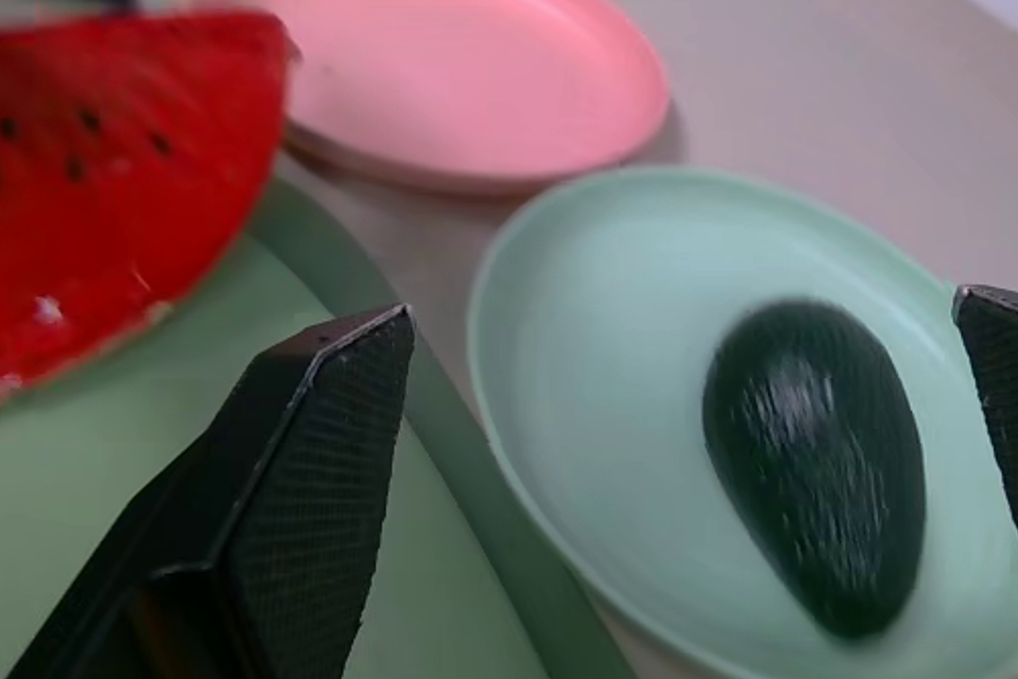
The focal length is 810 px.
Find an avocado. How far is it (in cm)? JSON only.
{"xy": [811, 431], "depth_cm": 21.3}
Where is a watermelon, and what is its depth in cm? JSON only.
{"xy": [124, 133], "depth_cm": 18.7}
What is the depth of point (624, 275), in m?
0.273
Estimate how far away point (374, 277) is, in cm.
24.1
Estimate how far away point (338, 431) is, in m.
0.077
